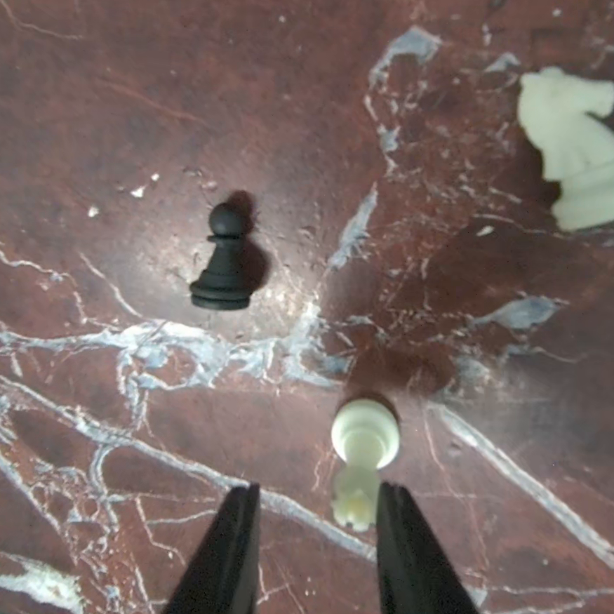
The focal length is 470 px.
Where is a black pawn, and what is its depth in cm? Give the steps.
Pixel: (222, 292)
Opposite edges: (221, 204), (221, 309)
Span in pixels = 309 - 204 = 105 px
True span: about 2.4 cm
Distance = focal length * true span / span in pixels = 470 * 2.4 / 105 = 10.7 cm
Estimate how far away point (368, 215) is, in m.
0.116
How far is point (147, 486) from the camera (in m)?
0.152
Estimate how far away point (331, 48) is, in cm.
10.8
